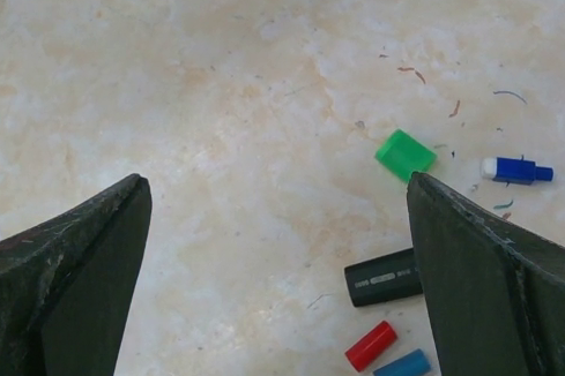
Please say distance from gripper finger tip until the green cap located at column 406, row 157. 18.6 centimetres in a straight line.
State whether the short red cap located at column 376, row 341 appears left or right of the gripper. My answer: right.
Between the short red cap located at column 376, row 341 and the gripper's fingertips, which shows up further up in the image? The gripper's fingertips are further up in the image.
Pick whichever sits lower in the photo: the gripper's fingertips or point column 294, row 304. Point column 294, row 304 is lower in the photo.
